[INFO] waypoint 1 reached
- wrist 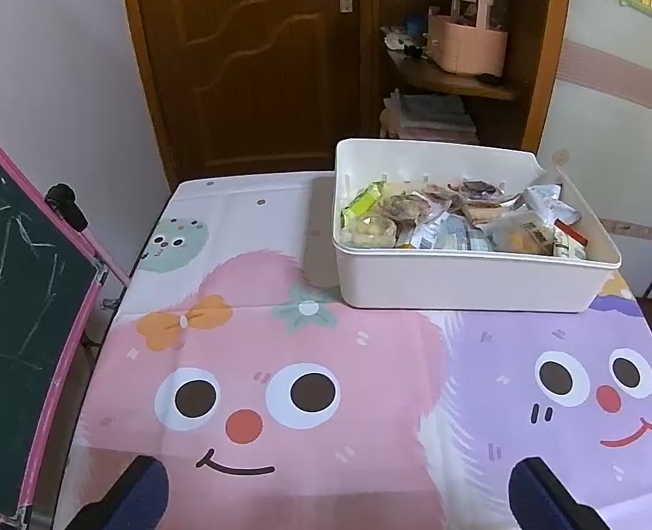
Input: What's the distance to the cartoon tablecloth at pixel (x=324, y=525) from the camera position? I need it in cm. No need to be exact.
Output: Roughly 26cm from the viewpoint.
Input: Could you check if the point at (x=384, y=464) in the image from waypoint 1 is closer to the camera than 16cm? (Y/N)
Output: N
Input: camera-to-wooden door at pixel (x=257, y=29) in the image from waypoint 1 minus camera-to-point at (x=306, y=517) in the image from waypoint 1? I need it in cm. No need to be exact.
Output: The wooden door at pixel (x=257, y=29) in the image from waypoint 1 is 105cm farther back.
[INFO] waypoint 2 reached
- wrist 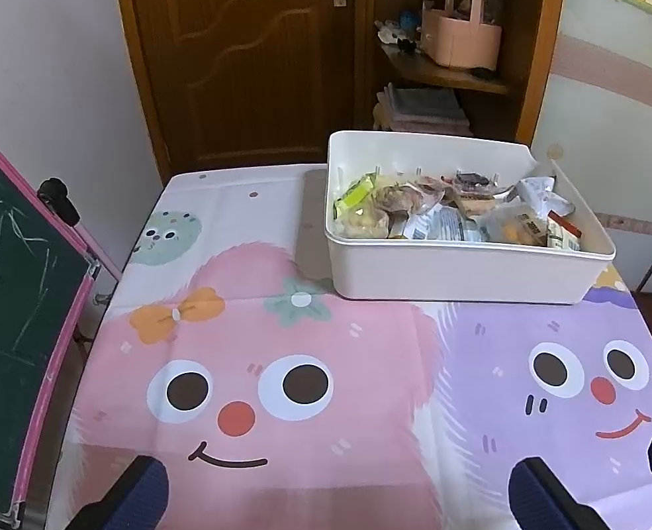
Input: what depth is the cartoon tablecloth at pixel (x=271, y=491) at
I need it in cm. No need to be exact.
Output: The camera is 28cm from the cartoon tablecloth at pixel (x=271, y=491).
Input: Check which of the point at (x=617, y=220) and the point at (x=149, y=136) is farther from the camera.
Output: Probably the point at (x=149, y=136).
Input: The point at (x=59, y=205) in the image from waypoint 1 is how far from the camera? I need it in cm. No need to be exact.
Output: It's about 61cm away.
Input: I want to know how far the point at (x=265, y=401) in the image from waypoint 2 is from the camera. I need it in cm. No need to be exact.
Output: The camera is 34cm from the point at (x=265, y=401) in the image from waypoint 2.
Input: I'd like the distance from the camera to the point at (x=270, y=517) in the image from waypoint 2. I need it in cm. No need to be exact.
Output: Close to 26cm.
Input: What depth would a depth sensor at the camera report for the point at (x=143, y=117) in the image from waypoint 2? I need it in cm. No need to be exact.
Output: Looks like 150cm.
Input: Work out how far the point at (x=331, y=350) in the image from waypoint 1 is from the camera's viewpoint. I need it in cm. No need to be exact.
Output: Roughly 39cm.
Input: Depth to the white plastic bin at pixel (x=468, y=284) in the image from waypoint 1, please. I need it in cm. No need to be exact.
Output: Approximately 39cm.
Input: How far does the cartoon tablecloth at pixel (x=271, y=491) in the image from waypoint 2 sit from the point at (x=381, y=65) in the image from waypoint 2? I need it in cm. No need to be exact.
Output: Just about 149cm.
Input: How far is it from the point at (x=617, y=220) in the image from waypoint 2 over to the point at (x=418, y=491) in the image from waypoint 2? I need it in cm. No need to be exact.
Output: roughly 128cm
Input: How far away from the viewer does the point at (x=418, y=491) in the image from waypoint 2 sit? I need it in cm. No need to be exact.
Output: Depth: 28cm.
